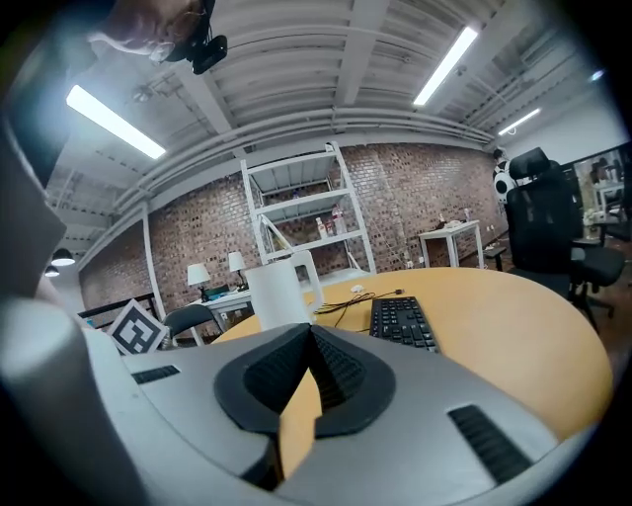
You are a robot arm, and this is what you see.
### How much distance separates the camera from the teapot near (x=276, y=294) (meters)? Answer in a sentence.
The camera sees the teapot near (x=276, y=294) at a depth of 0.37 metres.

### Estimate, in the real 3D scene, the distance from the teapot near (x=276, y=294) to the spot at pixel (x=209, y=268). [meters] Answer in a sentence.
The straight-line distance between the teapot near (x=276, y=294) and the spot at pixel (x=209, y=268) is 1.99 metres.

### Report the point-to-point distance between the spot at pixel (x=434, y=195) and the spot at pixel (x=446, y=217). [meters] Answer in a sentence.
The actual distance between the spot at pixel (x=434, y=195) and the spot at pixel (x=446, y=217) is close to 0.46 metres.

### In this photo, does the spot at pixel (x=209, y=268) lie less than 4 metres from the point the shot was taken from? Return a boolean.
true

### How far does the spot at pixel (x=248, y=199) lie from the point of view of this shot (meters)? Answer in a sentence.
The spot at pixel (x=248, y=199) has a depth from the camera of 1.24 metres.

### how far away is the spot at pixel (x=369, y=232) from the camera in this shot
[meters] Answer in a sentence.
The camera is separated from the spot at pixel (x=369, y=232) by 1.96 metres.

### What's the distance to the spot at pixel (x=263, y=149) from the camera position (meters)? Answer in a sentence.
The spot at pixel (x=263, y=149) has a depth from the camera of 1.88 metres.

